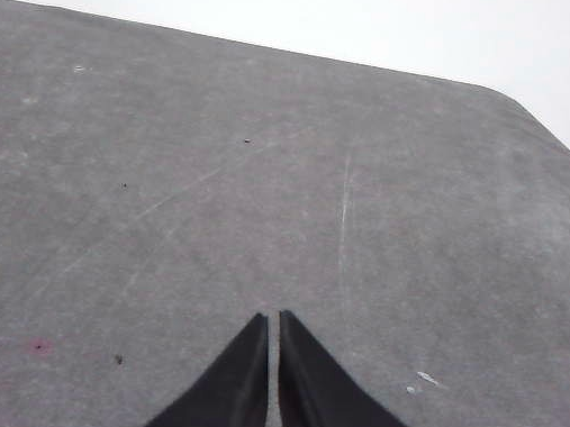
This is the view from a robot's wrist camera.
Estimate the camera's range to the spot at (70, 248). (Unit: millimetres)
293 millimetres.

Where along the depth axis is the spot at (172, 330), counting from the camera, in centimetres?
26.0 centimetres.

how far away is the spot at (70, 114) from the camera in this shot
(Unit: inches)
16.7 inches.

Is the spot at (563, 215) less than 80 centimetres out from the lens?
Yes.

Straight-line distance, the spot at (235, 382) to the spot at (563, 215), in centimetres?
44.8 centimetres.

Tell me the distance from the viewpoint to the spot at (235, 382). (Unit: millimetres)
89 millimetres.

